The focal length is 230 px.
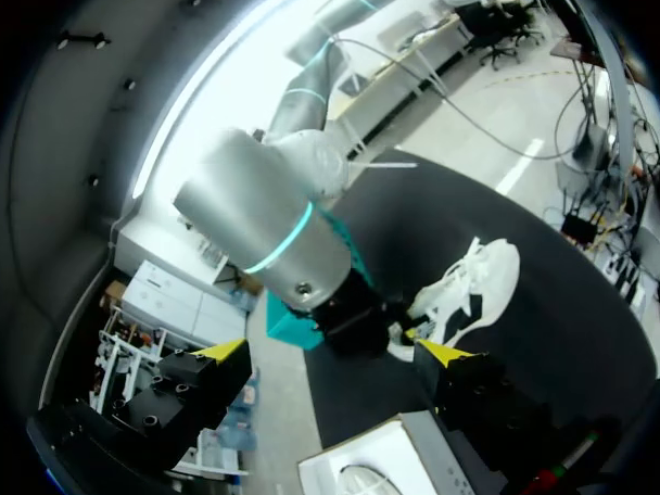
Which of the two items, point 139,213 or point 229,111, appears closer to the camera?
point 229,111

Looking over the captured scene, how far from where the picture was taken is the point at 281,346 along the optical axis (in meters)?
2.198

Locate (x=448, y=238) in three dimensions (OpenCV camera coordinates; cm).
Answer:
(27.6, -2.3, 48.3)

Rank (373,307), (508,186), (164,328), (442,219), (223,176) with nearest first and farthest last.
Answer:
(223,176) → (373,307) → (442,219) → (508,186) → (164,328)

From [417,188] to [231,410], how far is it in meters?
2.604

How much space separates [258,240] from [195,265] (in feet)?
11.842

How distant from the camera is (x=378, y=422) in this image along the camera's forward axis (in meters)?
0.366

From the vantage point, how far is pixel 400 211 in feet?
2.191

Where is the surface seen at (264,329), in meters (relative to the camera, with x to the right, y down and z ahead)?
(-0.831, 1.025, 2.676)

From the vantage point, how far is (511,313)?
11.47 inches

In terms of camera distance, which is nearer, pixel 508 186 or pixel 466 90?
pixel 508 186

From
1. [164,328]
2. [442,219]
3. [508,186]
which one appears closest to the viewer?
[442,219]

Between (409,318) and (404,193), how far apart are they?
0.473 metres

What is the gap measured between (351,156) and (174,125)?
8.688ft

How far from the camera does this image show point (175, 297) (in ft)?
8.401

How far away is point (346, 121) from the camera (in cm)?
234.7

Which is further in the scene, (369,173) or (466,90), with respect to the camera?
(466,90)

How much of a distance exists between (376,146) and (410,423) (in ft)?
10.345

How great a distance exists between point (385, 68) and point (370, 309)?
114.83 inches

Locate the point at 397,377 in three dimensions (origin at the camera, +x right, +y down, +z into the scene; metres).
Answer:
(0.139, 0.265, 0.402)

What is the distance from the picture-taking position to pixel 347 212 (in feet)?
3.011

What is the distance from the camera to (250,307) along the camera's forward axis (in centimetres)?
326.5

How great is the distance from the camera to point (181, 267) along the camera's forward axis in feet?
9.498
